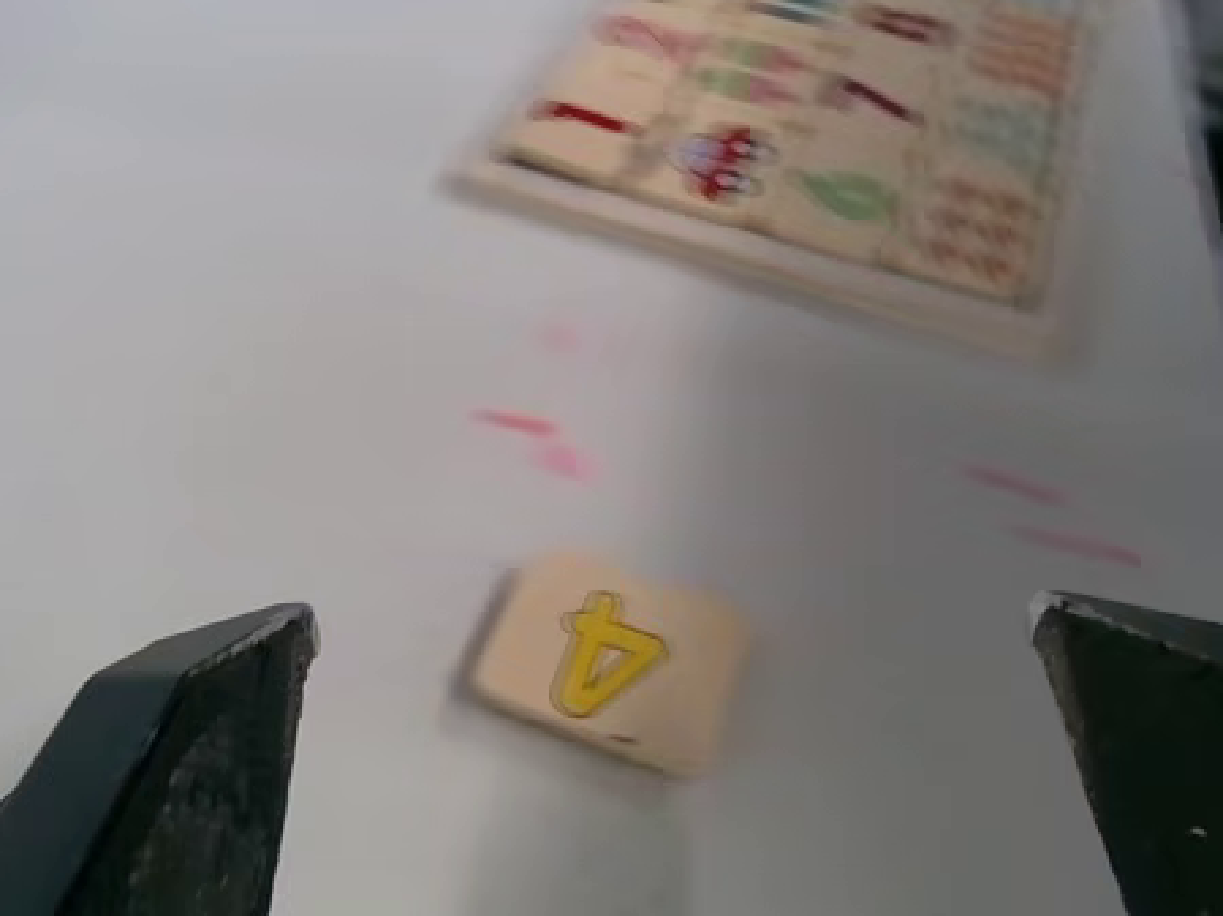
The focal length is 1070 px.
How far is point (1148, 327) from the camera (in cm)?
21.2
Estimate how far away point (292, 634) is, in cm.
9.8
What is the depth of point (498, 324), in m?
0.202
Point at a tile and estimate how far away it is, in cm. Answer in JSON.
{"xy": [607, 664], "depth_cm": 15.9}
